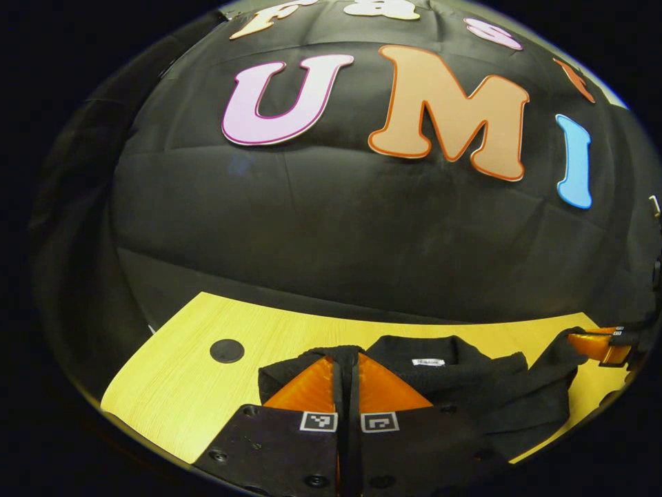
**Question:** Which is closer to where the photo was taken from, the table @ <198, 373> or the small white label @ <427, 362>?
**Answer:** the table

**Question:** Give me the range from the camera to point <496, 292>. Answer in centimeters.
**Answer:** 36.6 cm

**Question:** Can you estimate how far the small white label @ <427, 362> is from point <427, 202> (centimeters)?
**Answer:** 28.9 cm

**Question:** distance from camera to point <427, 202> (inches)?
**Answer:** 13.4 in

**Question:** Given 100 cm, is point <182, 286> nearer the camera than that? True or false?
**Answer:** true

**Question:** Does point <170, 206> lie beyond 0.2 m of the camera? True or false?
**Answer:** true

